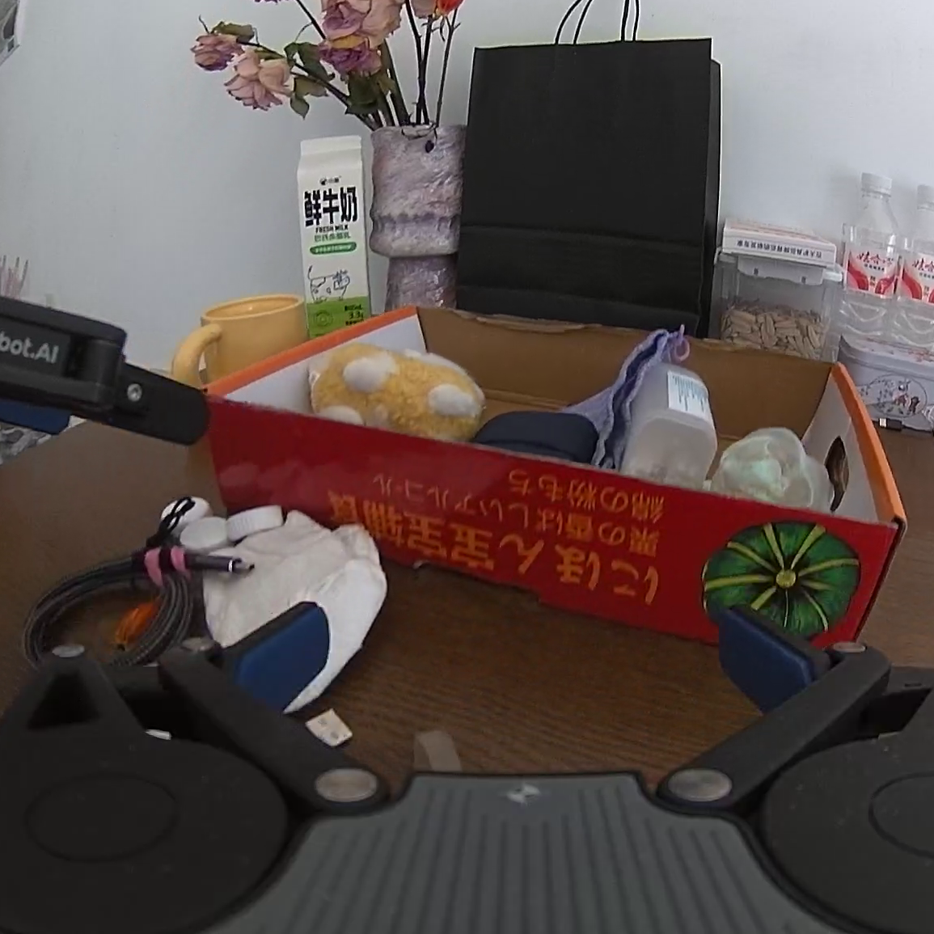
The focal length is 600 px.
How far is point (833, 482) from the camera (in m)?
0.295
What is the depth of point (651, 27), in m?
0.518
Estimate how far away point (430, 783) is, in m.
0.055
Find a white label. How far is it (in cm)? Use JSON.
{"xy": [927, 278], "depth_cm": 47.1}
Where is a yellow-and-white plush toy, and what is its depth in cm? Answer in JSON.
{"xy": [410, 391], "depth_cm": 33.2}
